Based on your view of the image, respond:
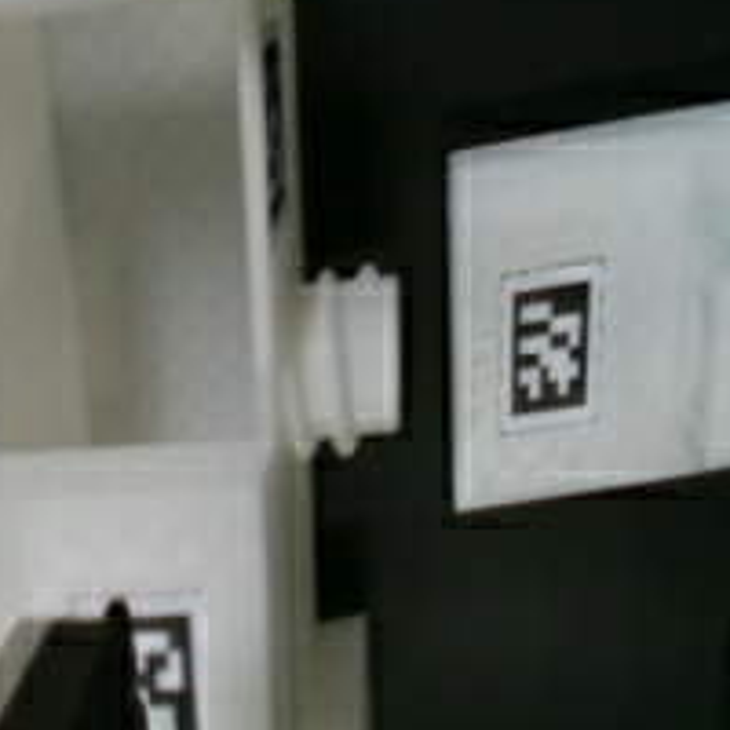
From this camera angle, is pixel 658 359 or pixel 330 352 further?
pixel 658 359

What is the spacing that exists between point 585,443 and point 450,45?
0.069m

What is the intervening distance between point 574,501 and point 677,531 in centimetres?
3.2

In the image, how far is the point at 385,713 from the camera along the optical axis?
187mm

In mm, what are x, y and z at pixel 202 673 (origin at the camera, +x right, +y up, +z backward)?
(-32, -35, -118)

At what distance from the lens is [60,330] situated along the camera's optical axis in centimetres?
15.6

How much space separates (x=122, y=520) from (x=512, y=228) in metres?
0.095

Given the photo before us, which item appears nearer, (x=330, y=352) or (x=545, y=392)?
(x=330, y=352)

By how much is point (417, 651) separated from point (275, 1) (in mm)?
117

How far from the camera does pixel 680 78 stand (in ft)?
0.475

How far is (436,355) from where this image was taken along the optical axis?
162 mm

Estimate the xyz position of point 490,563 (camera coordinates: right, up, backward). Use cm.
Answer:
(3.9, -3.4, -17.6)

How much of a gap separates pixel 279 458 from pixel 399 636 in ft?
0.249

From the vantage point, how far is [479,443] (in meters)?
0.153

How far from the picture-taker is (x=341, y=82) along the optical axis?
5.76 inches

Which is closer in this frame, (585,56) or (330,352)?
(330,352)

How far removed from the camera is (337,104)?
0.148m

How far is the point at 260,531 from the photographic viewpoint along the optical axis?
0.364 ft

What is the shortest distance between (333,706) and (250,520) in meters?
0.062

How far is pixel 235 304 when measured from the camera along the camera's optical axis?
158 millimetres

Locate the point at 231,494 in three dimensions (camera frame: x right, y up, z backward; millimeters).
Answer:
(-25, -14, -109)
